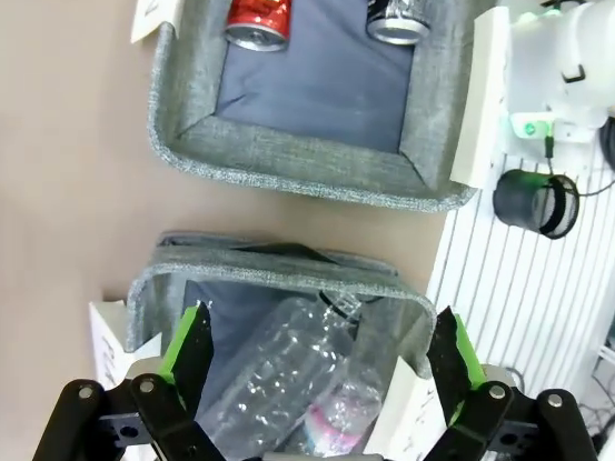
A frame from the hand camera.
From where this photo was taken, how far away is the spot at pixel (298, 74)?
A. 662 millimetres
B. 324 millimetres
B
Find the distance between the spot at pixel (86, 42) and the camera.
A. 175 millimetres
B. 300 millimetres
B
How far does the spot at pixel (473, 273) lie from the point of view of this shot?
A. 170 millimetres
B. 96 millimetres
C. 303 millimetres
D. 537 millimetres
D
Camera distance of the spot at pixel (81, 160)?
A. 671 millimetres
B. 320 millimetres
C. 153 millimetres
D. 73 millimetres
B
In the actual world, the spot at pixel (473, 273) is how far from the spot at pixel (86, 42)?
A. 548 millimetres
B. 970 millimetres
C. 1720 millimetres
D. 309 millimetres
A
